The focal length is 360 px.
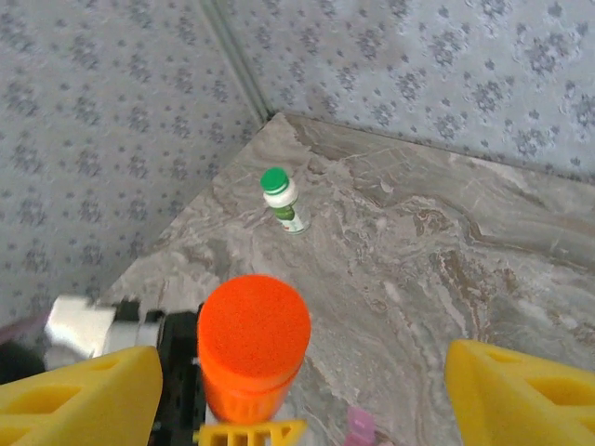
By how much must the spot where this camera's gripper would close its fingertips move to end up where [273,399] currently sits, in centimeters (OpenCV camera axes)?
(-1.3, 5.0, 8.3)

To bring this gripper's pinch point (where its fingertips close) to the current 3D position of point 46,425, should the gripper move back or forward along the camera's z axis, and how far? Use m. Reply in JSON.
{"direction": "back", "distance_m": 0.035}

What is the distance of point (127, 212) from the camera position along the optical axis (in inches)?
27.44

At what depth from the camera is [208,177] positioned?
81.2 cm

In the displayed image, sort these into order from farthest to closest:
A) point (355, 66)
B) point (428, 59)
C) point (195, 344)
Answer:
1. point (355, 66)
2. point (428, 59)
3. point (195, 344)

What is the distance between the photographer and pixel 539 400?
0.203ft

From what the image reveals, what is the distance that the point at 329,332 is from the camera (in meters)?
0.463

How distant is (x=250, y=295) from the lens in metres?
0.166

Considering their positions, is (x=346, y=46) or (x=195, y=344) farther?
(x=346, y=46)

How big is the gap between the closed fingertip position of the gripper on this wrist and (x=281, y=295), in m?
0.078

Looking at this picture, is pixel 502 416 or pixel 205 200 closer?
pixel 502 416

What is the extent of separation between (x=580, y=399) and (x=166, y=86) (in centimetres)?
73.1

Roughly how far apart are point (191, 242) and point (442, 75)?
0.481m

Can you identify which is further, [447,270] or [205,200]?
[205,200]

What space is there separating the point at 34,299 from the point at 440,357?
655mm

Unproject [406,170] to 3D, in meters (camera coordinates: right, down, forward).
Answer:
(0.173, -0.085, 0.582)

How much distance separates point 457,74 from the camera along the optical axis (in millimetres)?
486

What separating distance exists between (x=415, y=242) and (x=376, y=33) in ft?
0.992

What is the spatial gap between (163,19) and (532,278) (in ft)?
2.262

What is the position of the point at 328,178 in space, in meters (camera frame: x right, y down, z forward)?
(0.052, -0.077, 0.630)

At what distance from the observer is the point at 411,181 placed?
22.23 inches

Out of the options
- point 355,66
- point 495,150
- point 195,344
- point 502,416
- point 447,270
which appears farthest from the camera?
point 355,66

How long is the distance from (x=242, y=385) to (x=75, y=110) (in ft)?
1.946

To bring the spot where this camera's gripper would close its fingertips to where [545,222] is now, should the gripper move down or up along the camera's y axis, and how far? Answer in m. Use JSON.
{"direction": "up", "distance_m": 0.037}

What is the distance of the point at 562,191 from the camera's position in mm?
470

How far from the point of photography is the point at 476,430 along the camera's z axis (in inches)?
3.13

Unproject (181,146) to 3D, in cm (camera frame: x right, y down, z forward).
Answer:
(-23.8, -15.7, 73.7)
